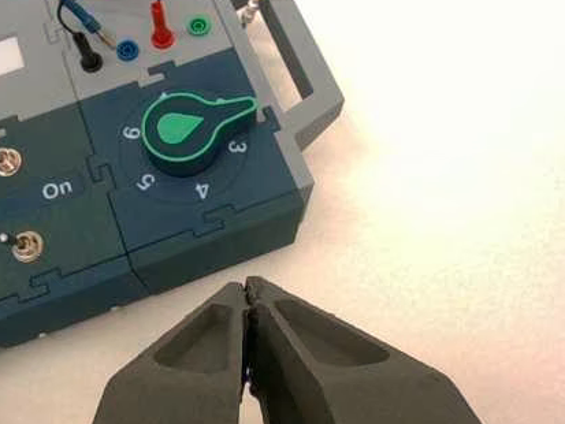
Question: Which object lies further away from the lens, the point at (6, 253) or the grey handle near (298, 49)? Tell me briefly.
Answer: The grey handle near (298, 49) is the more distant one.

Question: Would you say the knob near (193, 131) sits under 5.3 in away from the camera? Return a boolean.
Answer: False

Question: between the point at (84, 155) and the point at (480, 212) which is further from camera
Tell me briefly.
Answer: The point at (480, 212), I'd say.

